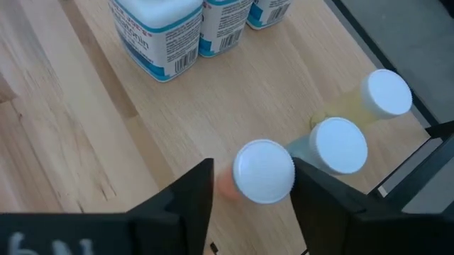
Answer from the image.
Query: For the TCP to reach the cap at (264,167), what translation is needed in the TCP frame, in millimeters?
Result: 3 mm right, 9 mm up and 15 mm back
Query: Checking alignment with the small translucent white plastic bottle at (377,101): does the arm go left or right?
Result: right
Query: Would the hand remain short of the small translucent white plastic bottle at (377,101) following a 50 mm forward move along its axis? (Y/N)
Result: N
Query: To aim straight at the small translucent white plastic bottle at (377,101), how far up or down in the gripper's frame should the gripper travel, in millimeters?
Result: 27 mm up
